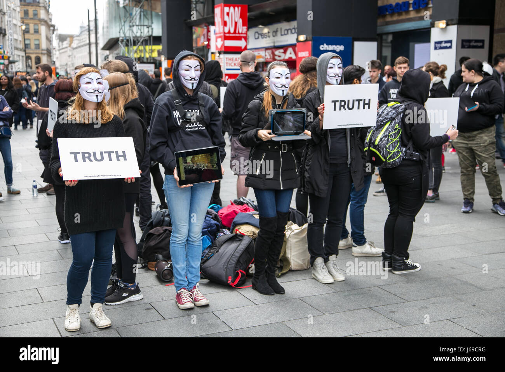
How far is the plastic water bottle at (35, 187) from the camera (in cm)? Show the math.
Edge pixels: (34, 179), (35, 196)
Actual span ≈ 29.2 cm
Span in the image = √((35 − 34)² + (196 − 179)²) = 17 px
Focal length ≈ 540 px
Depth = focal length × actual span ÷ span in the image = 540 × 29.2 ÷ 17 = 927.5 cm
